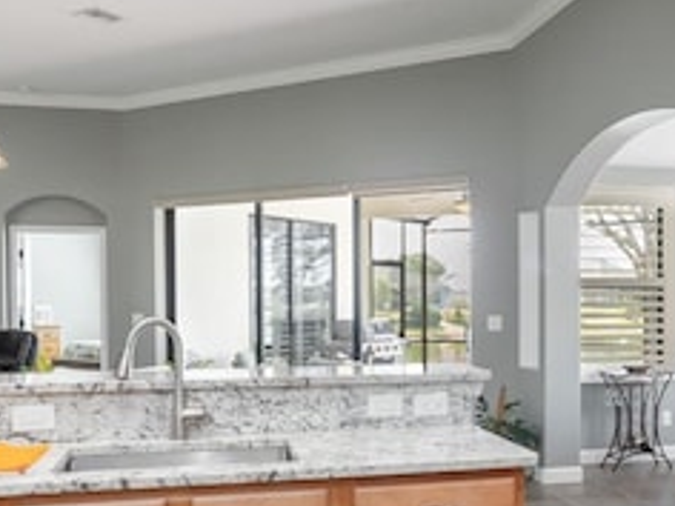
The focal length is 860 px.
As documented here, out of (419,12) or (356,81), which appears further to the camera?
(356,81)

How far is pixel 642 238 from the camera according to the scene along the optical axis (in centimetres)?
740

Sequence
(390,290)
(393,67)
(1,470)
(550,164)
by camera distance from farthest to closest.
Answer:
(390,290)
(393,67)
(550,164)
(1,470)

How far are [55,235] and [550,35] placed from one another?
5.22 meters

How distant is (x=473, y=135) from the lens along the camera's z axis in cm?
646

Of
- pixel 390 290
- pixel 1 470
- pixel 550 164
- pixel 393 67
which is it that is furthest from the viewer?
pixel 390 290

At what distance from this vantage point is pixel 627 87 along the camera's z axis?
475 centimetres

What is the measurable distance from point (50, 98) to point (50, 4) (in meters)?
2.38

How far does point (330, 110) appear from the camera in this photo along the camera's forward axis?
23.2ft

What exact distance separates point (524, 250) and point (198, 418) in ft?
12.1

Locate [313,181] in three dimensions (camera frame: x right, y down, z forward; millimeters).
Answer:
(-167, -563, 7063)

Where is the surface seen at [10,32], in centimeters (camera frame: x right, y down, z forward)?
(-228, -153, 644)

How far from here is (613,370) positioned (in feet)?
22.6

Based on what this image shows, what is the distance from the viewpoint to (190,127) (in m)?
7.87

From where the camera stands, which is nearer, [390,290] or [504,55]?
[504,55]

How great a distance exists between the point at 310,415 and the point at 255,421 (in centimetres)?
19

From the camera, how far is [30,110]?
8123mm

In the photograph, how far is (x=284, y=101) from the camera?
7.34 metres

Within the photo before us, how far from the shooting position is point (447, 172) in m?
6.55

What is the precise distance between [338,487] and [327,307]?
5.80 m

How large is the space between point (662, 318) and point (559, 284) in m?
1.95

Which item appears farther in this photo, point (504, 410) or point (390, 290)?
point (390, 290)

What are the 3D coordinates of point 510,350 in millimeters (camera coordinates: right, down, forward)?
(1305, 733, 6254)
